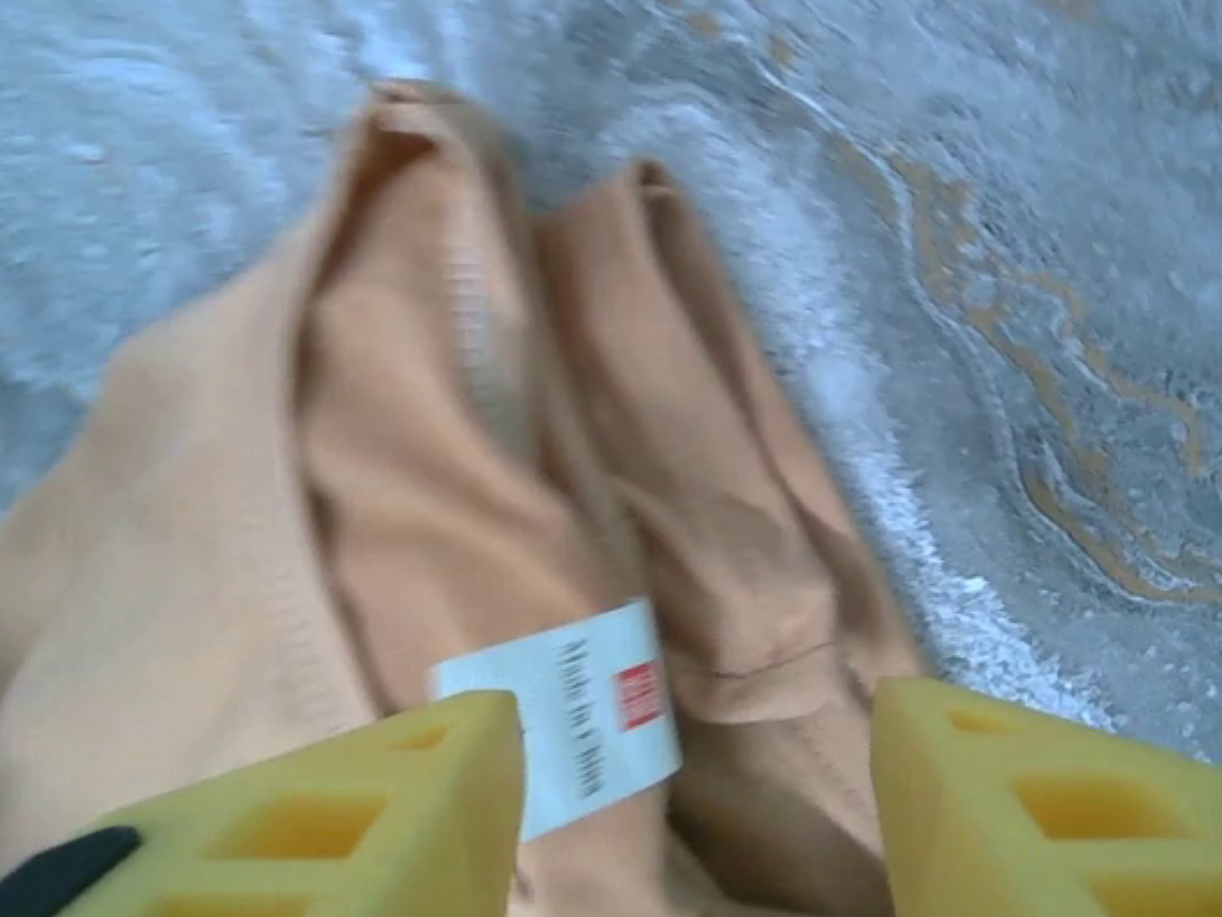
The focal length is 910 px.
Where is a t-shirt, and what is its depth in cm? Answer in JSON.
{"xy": [406, 499], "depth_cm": 13.9}
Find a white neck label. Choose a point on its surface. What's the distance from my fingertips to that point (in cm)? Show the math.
Where the fingertips would meet: at (696, 725), depth ≈ 9.3 cm
White neck label: at (563, 719), depth ≈ 12.2 cm
Forward = object depth - fingertip depth = 12.2 - 9.3 = 2.9 cm
Right of the fingertips ≈ -1.8 cm
Down from the fingertips ≈ 1.0 cm
Distance = sqrt(forward^2 + right^2 + down^2) = sqrt(2.9^2 + (-1.8)^2 + 1.0^2) = 3.6 cm
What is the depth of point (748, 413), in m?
0.15
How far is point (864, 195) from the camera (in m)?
0.15
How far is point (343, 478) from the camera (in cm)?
14.2
